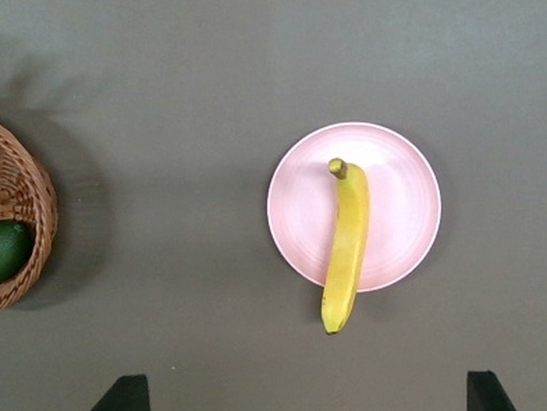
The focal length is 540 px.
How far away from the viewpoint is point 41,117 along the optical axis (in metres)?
0.661

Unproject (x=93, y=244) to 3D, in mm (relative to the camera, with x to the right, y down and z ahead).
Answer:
(-213, 46, 683)

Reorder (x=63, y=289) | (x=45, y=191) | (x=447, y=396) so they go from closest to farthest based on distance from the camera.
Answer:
(x=45, y=191) < (x=447, y=396) < (x=63, y=289)

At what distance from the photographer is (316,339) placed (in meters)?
0.666

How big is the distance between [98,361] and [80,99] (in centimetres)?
32.4

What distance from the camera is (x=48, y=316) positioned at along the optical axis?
71.1 cm

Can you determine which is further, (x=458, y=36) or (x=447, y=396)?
(x=447, y=396)

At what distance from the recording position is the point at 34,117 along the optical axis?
0.662 m

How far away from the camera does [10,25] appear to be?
645 millimetres

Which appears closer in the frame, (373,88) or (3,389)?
(373,88)

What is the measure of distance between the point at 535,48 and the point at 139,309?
1.835 feet

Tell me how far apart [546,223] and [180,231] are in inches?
17.07

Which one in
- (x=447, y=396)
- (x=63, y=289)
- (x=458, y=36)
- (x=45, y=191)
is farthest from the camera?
(x=63, y=289)

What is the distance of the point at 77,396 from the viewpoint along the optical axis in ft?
2.389

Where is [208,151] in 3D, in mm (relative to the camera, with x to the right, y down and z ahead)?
(-74, -64, 640)

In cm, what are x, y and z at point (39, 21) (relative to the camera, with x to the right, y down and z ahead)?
(-26.3, -20.9, 63.9)

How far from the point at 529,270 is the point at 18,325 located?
631 millimetres

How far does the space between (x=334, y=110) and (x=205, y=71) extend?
0.504 ft

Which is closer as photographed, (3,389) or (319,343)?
(319,343)

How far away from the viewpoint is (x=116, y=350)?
27.85 inches

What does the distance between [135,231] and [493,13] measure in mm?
485

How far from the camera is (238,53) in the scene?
0.613 meters

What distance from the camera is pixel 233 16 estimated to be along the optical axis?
60.5cm
